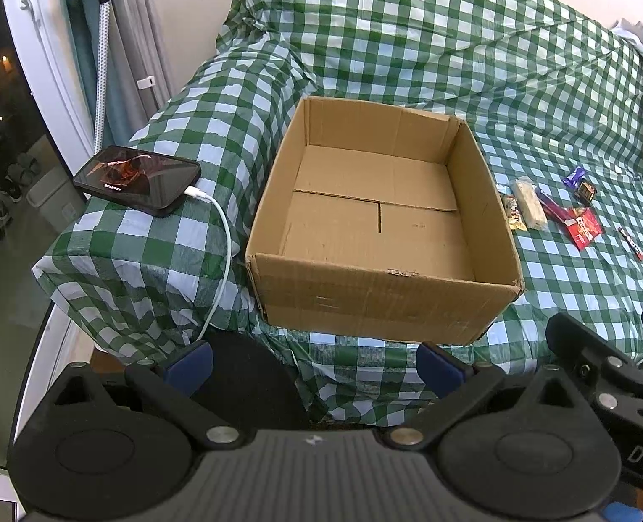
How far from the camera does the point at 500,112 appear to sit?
0.648 metres

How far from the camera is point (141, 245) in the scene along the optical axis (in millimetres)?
252

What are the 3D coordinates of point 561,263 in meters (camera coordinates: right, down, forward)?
(0.427, 0.002, 0.436)

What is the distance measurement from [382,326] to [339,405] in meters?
0.167

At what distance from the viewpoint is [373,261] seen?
405 millimetres

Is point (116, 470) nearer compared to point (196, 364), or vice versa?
point (116, 470)

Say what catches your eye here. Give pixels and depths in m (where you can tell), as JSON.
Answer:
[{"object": "empty brown cardboard box", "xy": [384, 223], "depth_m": 0.445}, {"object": "white charging cable", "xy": [228, 256]}, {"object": "pale cereal bar", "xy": [532, 203], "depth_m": 0.486}, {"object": "black phone", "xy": [138, 181], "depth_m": 0.280}, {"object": "red packet", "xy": [583, 227]}]

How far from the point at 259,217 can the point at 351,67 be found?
21.69 inches

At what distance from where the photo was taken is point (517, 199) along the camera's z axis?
519mm

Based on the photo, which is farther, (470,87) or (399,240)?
(470,87)

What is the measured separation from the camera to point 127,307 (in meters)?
0.290

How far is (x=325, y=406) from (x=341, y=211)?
28.2 cm

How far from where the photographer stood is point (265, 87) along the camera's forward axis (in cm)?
48.9

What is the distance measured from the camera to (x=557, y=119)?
61.8 cm

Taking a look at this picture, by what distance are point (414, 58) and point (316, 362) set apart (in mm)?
689

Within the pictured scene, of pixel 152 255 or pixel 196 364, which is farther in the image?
pixel 152 255

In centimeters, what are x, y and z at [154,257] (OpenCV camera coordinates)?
(-15.0, -0.4, 25.4)

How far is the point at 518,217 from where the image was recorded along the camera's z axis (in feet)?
1.483
